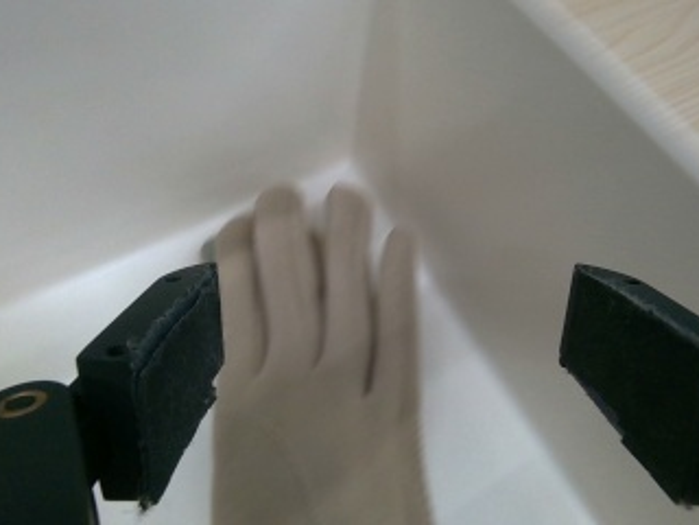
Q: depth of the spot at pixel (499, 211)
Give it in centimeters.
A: About 19 centimetres
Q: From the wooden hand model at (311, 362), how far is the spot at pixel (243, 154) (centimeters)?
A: About 10 centimetres
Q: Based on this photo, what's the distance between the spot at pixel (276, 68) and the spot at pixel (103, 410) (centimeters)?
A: About 17 centimetres
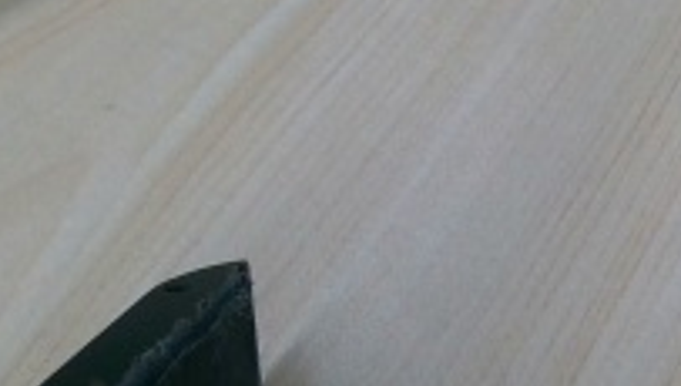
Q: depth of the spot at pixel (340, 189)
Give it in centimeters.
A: About 12 centimetres
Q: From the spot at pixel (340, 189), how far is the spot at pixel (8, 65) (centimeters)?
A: About 7 centimetres
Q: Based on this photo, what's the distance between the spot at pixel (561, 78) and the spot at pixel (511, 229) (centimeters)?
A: About 3 centimetres
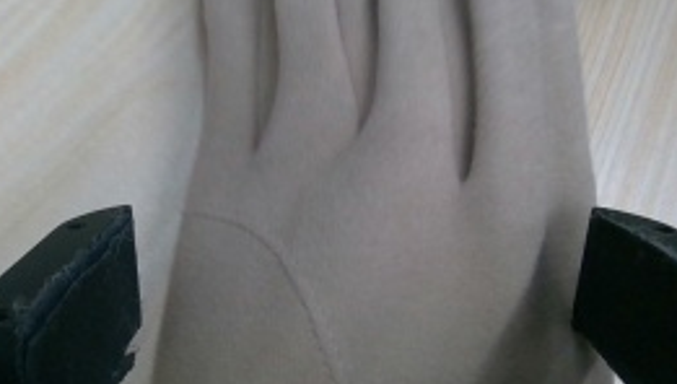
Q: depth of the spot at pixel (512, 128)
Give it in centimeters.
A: About 13 centimetres
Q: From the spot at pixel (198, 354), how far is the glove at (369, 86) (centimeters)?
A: About 8 centimetres
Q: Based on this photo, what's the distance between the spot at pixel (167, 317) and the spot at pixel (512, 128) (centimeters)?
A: About 8 centimetres
